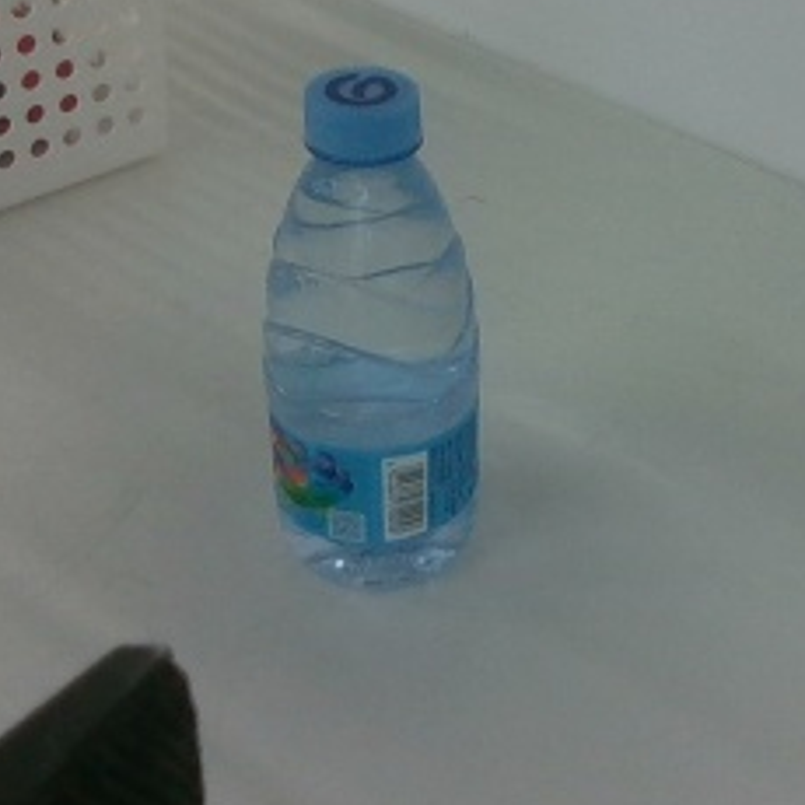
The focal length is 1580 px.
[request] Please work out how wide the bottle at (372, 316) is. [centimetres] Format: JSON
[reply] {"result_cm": 6}
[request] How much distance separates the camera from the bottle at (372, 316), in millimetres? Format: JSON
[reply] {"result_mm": 442}
